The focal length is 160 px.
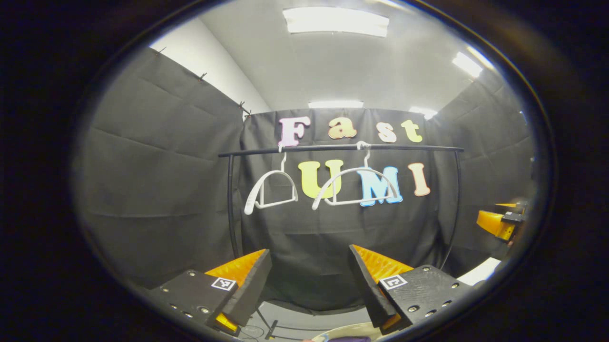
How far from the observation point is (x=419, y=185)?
897 mm

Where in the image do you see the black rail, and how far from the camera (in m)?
[342,147], 0.460 m

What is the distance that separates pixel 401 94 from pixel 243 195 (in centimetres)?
295.3

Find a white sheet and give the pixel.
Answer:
[480, 270]

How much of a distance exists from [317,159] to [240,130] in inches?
33.33

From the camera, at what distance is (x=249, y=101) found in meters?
2.121

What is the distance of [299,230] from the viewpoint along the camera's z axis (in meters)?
0.988

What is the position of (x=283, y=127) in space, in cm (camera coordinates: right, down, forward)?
(-18.7, -46.3, 135.3)

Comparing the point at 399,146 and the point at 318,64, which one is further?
the point at 318,64

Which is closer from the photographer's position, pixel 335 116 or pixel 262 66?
pixel 335 116

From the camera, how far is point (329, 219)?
0.971 meters

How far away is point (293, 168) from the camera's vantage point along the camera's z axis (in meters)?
1.171

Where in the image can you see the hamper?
[342,327]

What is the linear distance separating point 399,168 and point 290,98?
2620mm

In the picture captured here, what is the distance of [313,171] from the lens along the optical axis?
1.122 meters

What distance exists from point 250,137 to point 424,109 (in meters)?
3.166

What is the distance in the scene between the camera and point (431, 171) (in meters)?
0.893

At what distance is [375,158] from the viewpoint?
104.6cm

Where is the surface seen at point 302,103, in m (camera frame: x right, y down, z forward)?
(-0.022, -1.611, 2.905)
